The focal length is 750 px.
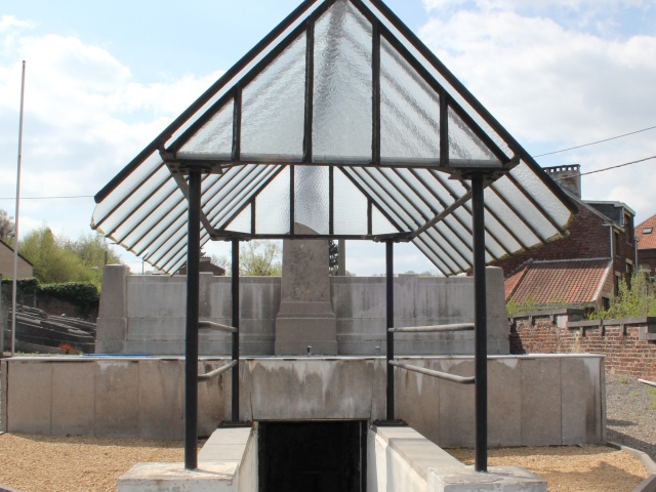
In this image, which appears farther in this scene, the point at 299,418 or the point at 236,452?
the point at 299,418

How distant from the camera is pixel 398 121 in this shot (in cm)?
464

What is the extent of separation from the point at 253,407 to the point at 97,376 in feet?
5.69

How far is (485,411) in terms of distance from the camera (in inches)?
177

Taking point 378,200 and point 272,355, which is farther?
point 272,355

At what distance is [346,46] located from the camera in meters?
4.74

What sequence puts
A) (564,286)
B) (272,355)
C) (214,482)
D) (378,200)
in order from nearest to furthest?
(214,482) → (378,200) → (272,355) → (564,286)

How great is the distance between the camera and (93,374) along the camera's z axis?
8314mm

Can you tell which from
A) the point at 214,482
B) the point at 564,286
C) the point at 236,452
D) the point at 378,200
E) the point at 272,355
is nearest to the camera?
the point at 214,482

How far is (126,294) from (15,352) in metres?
13.0

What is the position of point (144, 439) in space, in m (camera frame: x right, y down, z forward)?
(-1.98, 2.08, 8.19)

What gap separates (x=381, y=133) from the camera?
4.60 metres

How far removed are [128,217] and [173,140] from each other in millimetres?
1486

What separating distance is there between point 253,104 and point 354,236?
3.14 metres

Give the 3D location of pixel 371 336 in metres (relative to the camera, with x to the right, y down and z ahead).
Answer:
(0.78, 1.61, 13.36)

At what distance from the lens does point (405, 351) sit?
537 inches

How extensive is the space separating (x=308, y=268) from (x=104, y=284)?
362 cm

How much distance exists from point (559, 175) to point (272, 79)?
36.1 meters

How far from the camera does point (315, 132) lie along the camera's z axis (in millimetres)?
4585

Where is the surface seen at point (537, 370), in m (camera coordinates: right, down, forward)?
(2.31, 1.37, 8.17)

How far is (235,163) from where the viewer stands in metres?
4.58

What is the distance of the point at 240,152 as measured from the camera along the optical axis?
4.54 m

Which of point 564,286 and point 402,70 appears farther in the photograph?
point 564,286
